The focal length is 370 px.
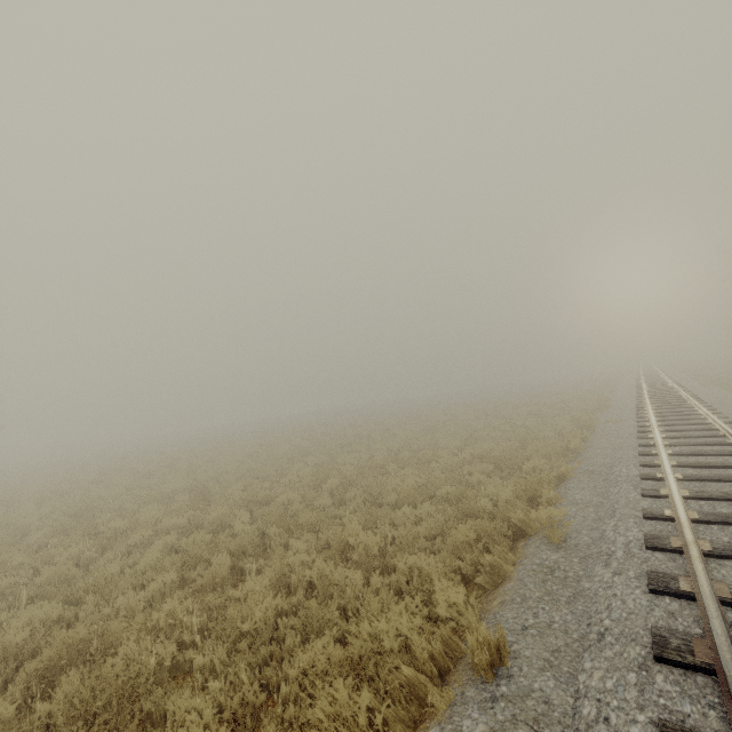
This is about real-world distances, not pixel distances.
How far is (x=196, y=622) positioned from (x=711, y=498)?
8.34 metres

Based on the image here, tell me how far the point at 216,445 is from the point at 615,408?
26069 mm

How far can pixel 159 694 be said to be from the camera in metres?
4.16

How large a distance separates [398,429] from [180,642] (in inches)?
712

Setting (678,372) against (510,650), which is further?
(678,372)

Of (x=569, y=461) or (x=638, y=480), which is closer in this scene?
(x=638, y=480)

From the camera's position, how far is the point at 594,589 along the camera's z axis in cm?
439

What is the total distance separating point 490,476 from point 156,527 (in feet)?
31.3

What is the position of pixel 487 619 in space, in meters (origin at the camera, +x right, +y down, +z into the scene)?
(1.46, 3.04, 4.39)

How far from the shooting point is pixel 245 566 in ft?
23.1

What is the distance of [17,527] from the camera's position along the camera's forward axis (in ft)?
35.6

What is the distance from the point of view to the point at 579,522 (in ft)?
20.7

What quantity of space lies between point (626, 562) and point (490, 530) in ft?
6.91

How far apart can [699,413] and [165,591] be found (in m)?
17.4

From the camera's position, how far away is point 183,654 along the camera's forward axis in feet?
16.6

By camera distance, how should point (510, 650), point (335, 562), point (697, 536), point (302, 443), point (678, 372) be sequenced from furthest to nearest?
point (678, 372) > point (302, 443) > point (335, 562) > point (697, 536) > point (510, 650)

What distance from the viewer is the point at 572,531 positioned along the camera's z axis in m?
6.00

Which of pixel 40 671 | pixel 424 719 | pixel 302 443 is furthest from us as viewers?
pixel 302 443

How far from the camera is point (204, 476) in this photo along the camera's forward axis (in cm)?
1534

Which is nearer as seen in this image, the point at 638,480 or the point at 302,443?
the point at 638,480

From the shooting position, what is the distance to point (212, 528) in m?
9.05

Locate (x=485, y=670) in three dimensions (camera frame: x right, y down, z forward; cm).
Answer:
(108, 275, 330)
